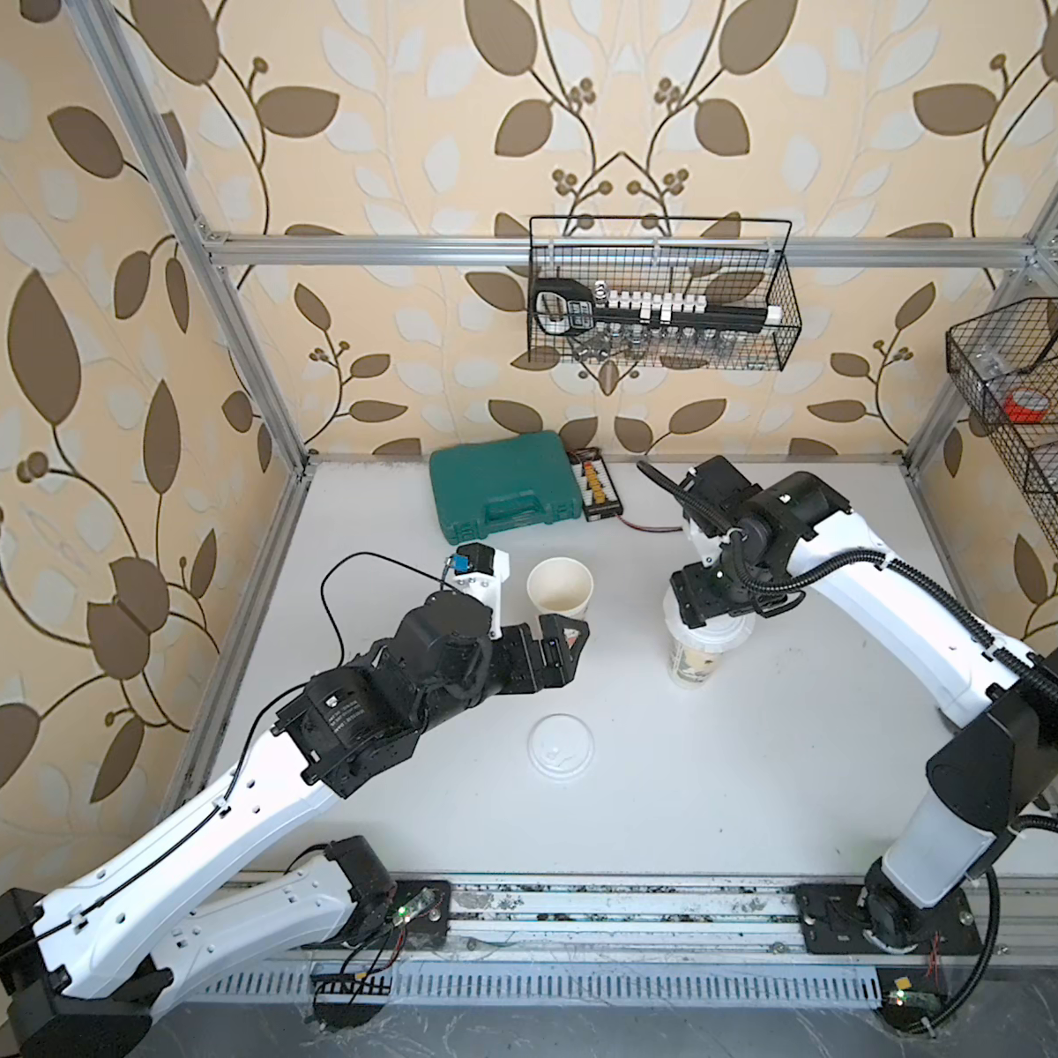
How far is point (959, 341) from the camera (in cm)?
87.5
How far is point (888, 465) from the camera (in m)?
1.243
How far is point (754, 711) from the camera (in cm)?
92.3
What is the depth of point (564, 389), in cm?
115.4
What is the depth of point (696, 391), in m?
1.159
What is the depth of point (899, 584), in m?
0.508
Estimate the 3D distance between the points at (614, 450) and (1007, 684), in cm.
87.9
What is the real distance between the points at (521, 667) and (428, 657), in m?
0.131
